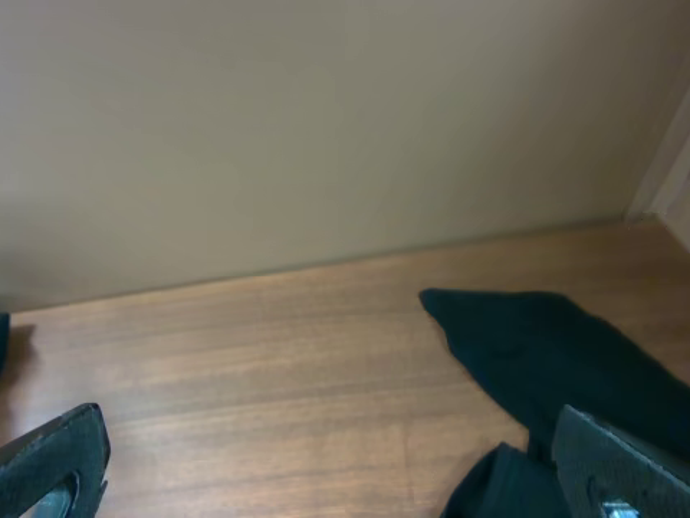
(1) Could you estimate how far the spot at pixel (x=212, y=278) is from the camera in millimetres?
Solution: around 771 mm
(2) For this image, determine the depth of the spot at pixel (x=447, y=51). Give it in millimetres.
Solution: around 525 mm
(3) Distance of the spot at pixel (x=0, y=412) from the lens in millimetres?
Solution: around 644 mm
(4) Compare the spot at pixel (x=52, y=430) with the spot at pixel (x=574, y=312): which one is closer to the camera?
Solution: the spot at pixel (x=52, y=430)
